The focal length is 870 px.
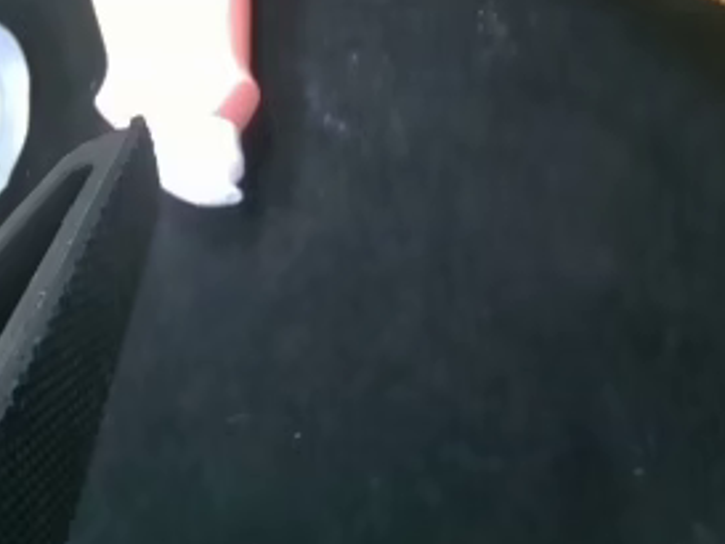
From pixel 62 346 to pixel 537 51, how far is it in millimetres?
206

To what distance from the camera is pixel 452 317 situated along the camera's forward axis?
251 millimetres

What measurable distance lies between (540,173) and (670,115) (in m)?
0.043

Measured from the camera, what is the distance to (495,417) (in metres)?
0.241

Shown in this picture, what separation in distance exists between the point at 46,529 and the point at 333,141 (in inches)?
7.69

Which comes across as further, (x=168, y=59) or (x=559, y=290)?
(x=168, y=59)

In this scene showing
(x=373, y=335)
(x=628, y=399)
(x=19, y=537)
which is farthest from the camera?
(x=373, y=335)

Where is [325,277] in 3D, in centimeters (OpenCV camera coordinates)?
(-1.1, 0.1, 26.4)

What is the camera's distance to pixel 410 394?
248mm

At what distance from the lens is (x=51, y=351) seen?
95 millimetres

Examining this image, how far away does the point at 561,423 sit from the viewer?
23.6 centimetres

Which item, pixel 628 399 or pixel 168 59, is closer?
pixel 628 399

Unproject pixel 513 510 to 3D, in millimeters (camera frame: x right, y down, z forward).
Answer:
(41, 63, 233)

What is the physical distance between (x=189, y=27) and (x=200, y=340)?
0.097 m

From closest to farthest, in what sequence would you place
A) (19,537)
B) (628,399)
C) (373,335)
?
1. (19,537)
2. (628,399)
3. (373,335)

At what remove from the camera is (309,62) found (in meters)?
0.286

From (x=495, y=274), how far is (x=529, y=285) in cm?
1.0

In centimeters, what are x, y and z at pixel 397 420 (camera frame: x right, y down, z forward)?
(1.0, 4.1, 24.7)

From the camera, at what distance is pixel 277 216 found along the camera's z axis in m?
0.273

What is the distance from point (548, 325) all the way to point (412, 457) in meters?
0.053

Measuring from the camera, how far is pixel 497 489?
0.236m

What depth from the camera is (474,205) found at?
0.849 ft

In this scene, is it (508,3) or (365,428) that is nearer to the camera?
(365,428)
